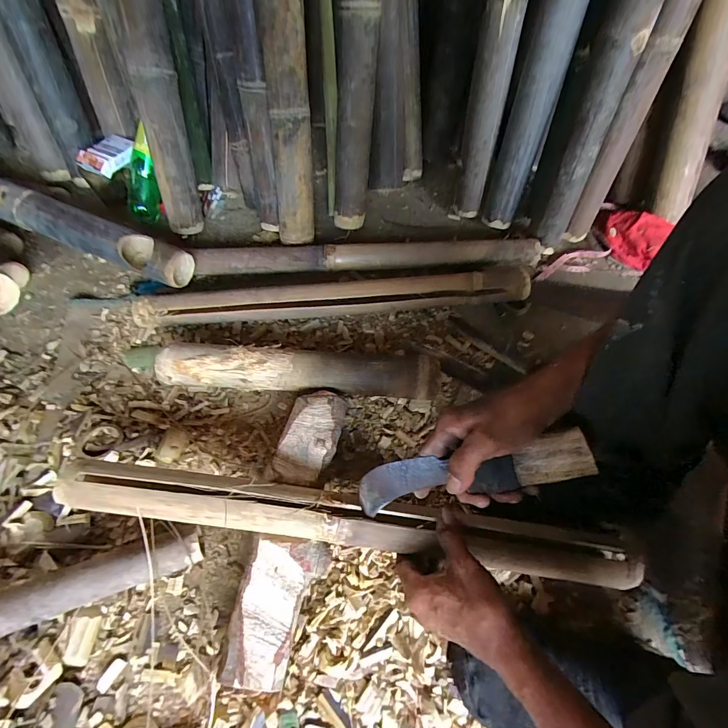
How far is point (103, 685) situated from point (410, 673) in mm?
332

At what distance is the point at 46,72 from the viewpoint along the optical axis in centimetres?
65.5

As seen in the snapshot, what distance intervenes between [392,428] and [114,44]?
0.794 m

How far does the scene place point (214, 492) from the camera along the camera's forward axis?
420 millimetres

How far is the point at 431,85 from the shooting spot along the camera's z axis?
0.728 metres

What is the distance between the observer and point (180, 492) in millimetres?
415

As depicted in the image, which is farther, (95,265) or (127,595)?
(95,265)

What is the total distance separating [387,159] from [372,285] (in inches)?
11.88

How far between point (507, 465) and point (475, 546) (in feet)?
0.451

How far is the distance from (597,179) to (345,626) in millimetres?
787

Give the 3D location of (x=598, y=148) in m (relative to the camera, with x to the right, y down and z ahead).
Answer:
(0.379, -0.347, 0.610)

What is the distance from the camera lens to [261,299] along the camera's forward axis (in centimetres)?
60.8

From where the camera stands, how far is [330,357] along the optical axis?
54.5cm

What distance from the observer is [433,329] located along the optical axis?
25.49 inches

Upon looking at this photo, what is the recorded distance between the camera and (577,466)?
1.062 ft

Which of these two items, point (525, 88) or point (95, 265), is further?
point (95, 265)

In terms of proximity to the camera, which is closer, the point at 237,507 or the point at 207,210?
the point at 237,507

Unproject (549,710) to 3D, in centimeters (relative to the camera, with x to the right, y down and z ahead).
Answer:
(13.8, 25.6, 28.0)

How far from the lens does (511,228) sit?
0.752 metres

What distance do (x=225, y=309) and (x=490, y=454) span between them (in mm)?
465

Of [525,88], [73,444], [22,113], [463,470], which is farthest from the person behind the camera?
[22,113]

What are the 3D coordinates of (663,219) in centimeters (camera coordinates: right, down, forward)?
(54.7, -26.5, 69.2)

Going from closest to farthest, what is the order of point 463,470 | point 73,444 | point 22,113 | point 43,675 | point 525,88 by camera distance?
point 463,470, point 43,675, point 73,444, point 525,88, point 22,113
